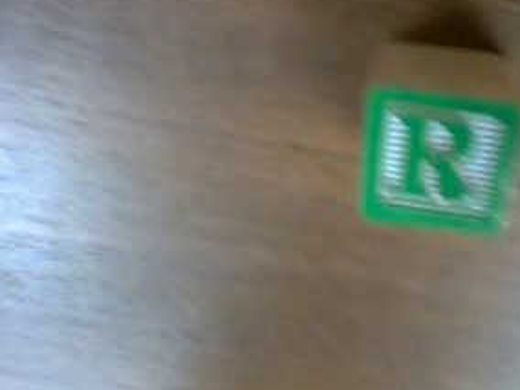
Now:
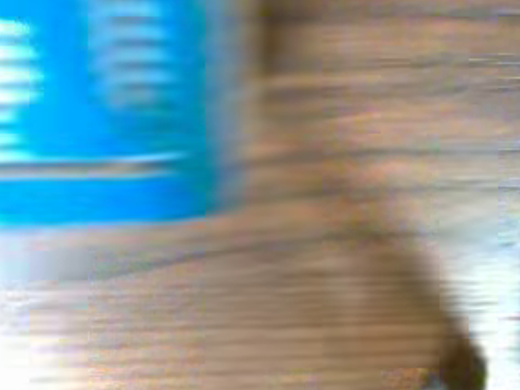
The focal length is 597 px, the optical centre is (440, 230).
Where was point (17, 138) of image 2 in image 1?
out of view
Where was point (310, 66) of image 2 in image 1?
out of view
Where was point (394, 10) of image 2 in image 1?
out of view
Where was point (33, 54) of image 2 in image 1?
out of view
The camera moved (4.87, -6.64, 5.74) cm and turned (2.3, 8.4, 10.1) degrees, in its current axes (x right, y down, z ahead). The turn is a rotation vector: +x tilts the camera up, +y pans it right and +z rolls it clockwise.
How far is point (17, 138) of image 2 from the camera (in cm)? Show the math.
Match in image 1: out of view, so can't triangulate
Estimated depth ≈ 6.1 cm
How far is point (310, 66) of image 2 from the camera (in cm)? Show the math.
Match in image 1: out of view, so can't triangulate
Estimated depth ≈ 7.0 cm
